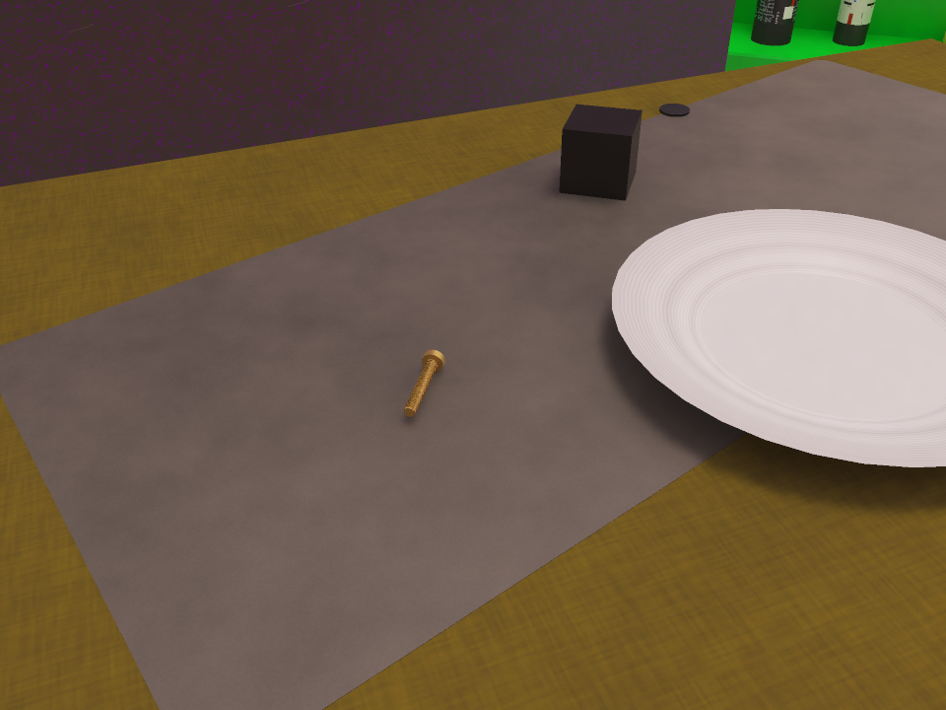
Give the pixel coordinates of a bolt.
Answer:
(431,367)

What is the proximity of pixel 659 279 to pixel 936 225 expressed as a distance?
0.583 ft

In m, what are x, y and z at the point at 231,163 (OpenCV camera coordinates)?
(-0.152, -0.121, 0.541)

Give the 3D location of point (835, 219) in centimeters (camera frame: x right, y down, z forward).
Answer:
(18.3, -6.8, 43.3)

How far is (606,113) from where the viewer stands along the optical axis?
49.3 centimetres

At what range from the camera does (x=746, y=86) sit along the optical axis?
2.076 feet

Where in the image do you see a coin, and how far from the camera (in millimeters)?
(674,109), 593 millimeters

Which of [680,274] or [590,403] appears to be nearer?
[590,403]

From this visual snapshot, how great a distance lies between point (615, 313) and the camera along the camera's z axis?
36.9 cm

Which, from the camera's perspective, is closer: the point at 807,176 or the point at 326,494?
the point at 326,494

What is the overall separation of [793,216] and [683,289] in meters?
0.086

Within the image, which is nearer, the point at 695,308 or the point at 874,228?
the point at 695,308

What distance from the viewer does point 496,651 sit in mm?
258

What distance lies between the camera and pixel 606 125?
0.479 metres

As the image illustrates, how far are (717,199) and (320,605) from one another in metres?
0.333

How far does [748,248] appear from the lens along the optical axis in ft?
1.392

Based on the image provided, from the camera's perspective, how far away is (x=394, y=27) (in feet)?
2.743

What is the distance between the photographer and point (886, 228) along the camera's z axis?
0.425 m

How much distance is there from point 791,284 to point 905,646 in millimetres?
196
